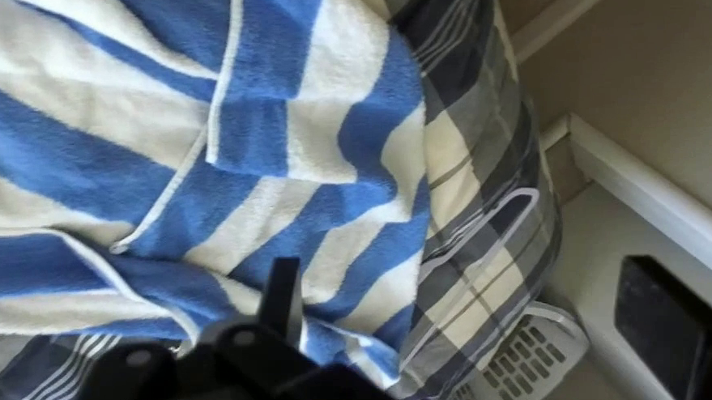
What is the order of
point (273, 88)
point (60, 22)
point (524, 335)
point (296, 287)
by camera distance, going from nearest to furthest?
point (296, 287) → point (60, 22) → point (273, 88) → point (524, 335)

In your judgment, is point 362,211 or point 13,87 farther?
point 362,211

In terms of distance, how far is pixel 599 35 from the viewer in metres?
1.509

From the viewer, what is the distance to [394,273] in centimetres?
75.2

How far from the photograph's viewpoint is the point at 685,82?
4.347 feet

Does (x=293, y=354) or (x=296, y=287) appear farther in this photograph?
(x=296, y=287)

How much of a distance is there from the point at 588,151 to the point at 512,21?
0.440 metres

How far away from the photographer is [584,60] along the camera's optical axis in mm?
1492

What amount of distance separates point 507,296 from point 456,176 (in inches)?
14.60

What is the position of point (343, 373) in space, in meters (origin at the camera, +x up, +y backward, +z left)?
(-0.028, -0.096, 0.002)

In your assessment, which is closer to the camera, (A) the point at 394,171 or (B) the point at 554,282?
(A) the point at 394,171

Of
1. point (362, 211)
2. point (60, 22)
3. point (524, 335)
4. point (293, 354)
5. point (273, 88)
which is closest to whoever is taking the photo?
point (293, 354)

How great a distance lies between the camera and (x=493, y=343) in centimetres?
107.8

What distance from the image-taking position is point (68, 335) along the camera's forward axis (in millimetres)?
589

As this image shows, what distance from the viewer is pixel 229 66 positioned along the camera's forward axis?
459mm

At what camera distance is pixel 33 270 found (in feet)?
1.658

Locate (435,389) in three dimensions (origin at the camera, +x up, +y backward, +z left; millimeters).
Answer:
(-324, -1017, -135)

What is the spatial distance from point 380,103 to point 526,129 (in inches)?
13.27

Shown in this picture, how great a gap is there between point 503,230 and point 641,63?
0.784 m

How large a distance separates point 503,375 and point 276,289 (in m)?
1.674

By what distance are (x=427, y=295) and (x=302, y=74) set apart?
0.454 metres

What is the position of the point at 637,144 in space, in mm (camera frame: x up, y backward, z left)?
(121, -1302, -612)

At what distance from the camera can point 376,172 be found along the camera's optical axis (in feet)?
1.942
